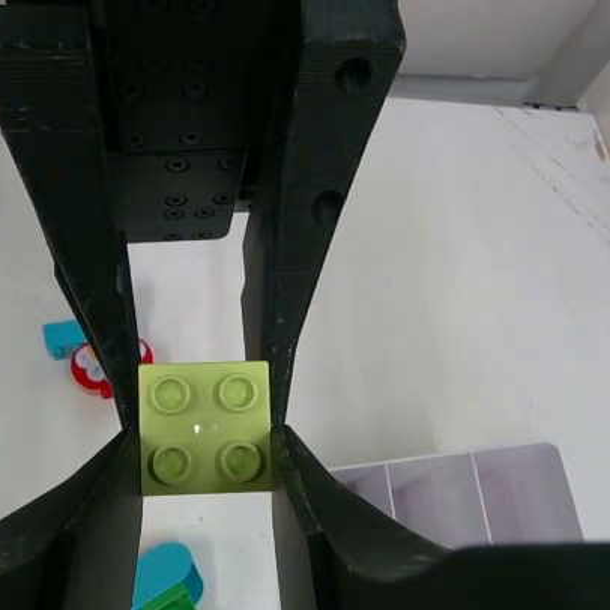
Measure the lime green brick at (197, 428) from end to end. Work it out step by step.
Actual span ~ 3.1 cm
Edge pixels: (139, 430), (270, 426)
Span in pixels = sqrt((270 - 139)**2 + (430 - 426)**2) = 131 px
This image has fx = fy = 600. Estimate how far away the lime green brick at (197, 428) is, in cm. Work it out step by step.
Depth = focal length * actual span / span in pixels = 600 * 3.1 / 131 = 14.2 cm
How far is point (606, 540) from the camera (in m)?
0.488
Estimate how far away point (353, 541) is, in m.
0.078
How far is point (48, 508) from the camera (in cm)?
9.4
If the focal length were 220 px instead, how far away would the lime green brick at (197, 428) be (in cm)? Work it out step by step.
Depth = focal length * actual span / span in pixels = 220 * 3.1 / 131 = 5.2 cm
